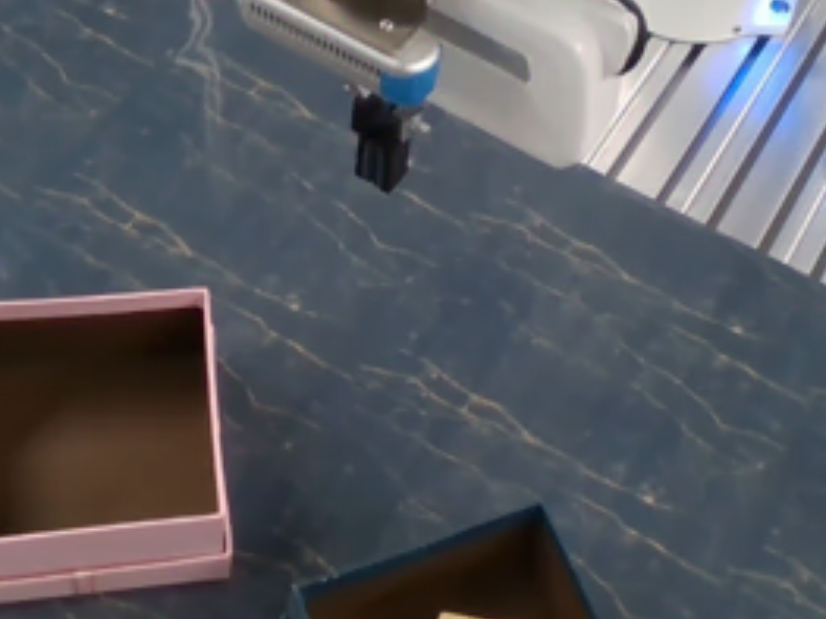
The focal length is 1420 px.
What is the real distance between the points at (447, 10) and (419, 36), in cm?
2.4
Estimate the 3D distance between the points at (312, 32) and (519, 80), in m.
0.102
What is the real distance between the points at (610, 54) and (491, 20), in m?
0.047
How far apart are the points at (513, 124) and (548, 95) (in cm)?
2.8
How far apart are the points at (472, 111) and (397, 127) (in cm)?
6.2
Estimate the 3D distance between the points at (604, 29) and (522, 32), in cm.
3.1
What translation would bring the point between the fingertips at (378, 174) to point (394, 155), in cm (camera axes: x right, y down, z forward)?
0.9, -0.8, -2.6
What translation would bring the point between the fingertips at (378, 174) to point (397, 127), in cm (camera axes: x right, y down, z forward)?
1.2, -1.9, -4.9
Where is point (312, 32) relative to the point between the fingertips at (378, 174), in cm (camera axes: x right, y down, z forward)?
-2.3, -5.8, -7.9
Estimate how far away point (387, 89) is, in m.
0.641
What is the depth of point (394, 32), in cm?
57.7
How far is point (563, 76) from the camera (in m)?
0.540
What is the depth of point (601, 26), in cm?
53.3
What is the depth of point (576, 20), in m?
0.537
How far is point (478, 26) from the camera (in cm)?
54.7
